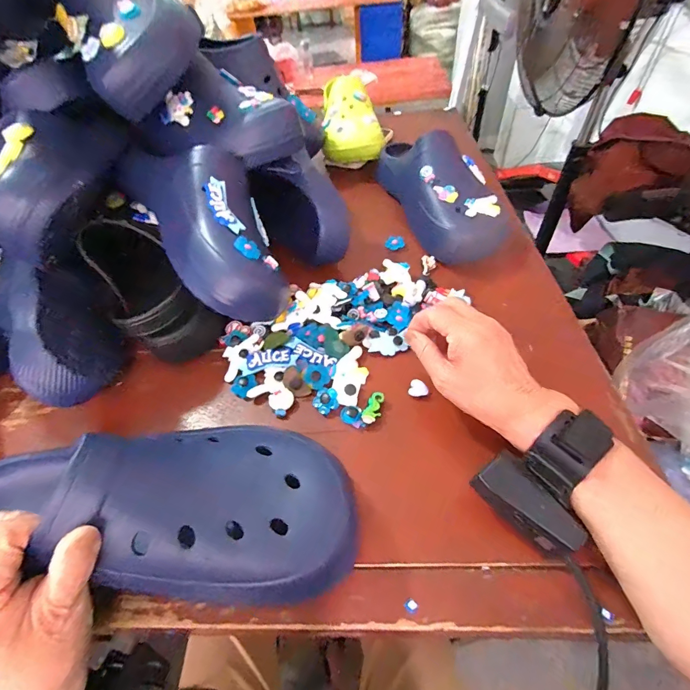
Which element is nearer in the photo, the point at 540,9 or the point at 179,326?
the point at 179,326

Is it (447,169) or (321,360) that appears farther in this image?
(447,169)

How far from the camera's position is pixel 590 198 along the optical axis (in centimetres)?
103.4

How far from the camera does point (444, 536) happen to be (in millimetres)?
266

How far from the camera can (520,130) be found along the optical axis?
204.5cm

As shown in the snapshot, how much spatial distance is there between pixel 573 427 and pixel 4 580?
34.3 cm

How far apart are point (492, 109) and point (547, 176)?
111.9cm

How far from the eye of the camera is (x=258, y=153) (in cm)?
41.3

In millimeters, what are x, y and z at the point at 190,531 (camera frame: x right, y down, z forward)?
(-91, 109, 216)

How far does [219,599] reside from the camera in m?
0.255

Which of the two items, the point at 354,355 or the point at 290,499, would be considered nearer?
the point at 290,499

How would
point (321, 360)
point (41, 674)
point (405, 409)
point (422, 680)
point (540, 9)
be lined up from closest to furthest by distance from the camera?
1. point (41, 674)
2. point (405, 409)
3. point (321, 360)
4. point (422, 680)
5. point (540, 9)

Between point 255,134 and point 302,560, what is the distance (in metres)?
0.413

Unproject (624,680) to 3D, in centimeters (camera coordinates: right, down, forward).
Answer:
(59.1, 70.9, 77.8)

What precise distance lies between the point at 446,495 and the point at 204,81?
507mm

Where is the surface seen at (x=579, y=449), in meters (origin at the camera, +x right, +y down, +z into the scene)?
(0.154, 0.069, 0.242)

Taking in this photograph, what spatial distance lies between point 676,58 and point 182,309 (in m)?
1.733

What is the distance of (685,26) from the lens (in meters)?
1.162

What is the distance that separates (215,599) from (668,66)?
186.5 cm

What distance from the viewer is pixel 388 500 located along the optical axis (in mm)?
286

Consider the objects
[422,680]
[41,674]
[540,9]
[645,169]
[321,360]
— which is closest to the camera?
[41,674]

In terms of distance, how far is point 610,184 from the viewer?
99.7 cm

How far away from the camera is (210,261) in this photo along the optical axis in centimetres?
33.9
